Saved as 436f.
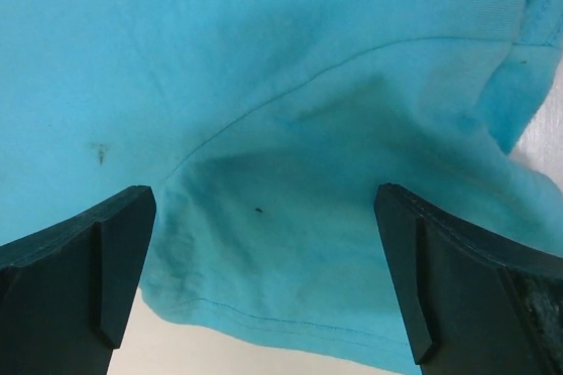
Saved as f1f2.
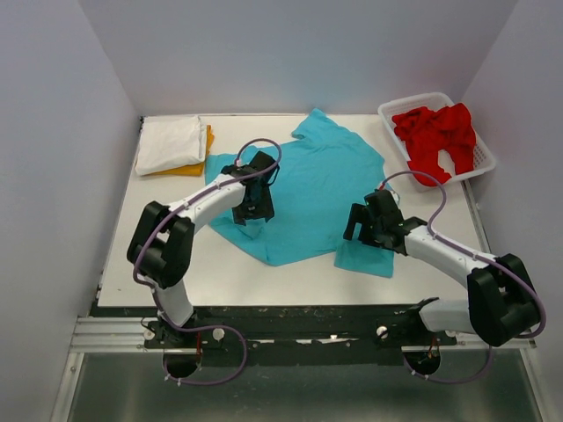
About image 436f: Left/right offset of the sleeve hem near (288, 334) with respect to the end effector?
1.0 cm to the right
